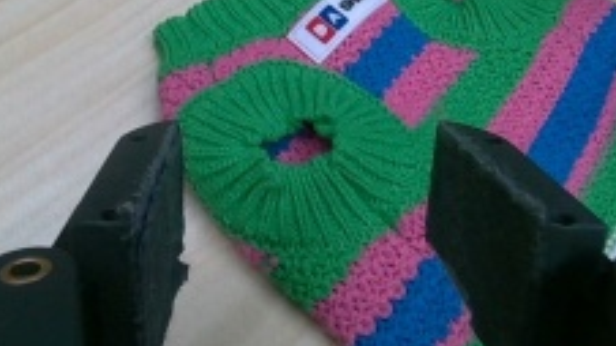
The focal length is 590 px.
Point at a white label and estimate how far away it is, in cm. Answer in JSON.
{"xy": [355, 1], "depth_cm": 19.4}
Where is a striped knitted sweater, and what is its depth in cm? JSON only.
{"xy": [415, 23], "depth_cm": 19.5}
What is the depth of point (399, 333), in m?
0.14
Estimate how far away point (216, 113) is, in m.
0.17
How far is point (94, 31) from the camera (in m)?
0.19
